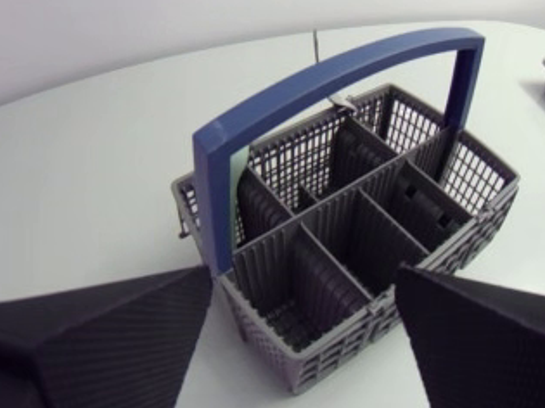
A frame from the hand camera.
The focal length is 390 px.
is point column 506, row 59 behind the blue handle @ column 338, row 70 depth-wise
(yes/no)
Yes.
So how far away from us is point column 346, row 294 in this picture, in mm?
Roughly 234 millimeters from the viewpoint.
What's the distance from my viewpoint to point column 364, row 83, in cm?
The depth is 53.8 centimeters.
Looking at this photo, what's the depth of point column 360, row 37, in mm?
It's 635 millimeters away.
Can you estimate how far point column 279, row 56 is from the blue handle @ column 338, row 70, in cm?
Looks like 45.2 centimeters.
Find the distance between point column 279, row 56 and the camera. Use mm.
It's roughly 593 millimeters from the lens.
